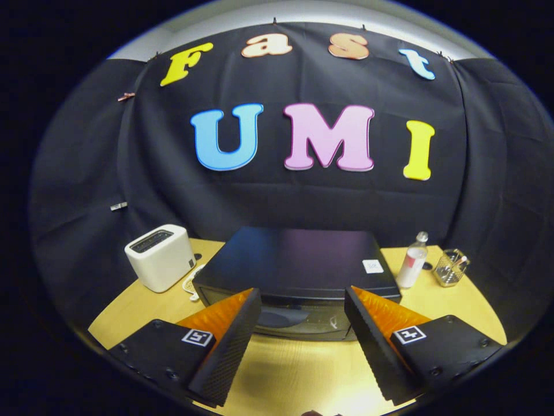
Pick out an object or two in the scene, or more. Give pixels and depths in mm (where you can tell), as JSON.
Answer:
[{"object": "black toaster oven", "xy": [295, 260], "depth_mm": 337}, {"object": "pink label", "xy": [412, 261], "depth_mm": 368}, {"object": "white slot toaster", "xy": [160, 256], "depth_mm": 451}, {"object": "wooden table", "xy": [295, 370]}, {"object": "small wire basket", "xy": [450, 267]}]

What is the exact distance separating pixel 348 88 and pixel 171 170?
888mm

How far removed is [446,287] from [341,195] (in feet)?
1.906

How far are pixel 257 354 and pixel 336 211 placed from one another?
2.226 feet

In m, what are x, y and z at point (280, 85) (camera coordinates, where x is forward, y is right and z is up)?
(0.644, -0.006, 0.600)

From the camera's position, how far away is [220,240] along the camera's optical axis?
2.850 feet

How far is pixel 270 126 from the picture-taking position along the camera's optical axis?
0.704m

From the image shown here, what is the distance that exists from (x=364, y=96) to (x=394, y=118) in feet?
0.568

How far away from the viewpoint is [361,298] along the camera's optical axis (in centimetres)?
11.2

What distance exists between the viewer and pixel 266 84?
647 millimetres

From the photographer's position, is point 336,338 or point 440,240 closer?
point 336,338

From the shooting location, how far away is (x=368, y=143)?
674 millimetres

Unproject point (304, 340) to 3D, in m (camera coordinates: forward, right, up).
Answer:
(0.291, 0.045, -0.308)

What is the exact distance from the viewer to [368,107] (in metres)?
0.629

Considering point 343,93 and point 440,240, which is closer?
point 343,93

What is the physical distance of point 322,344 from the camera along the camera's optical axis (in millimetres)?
274

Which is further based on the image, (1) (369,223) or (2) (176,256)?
(1) (369,223)

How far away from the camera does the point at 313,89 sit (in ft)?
2.086
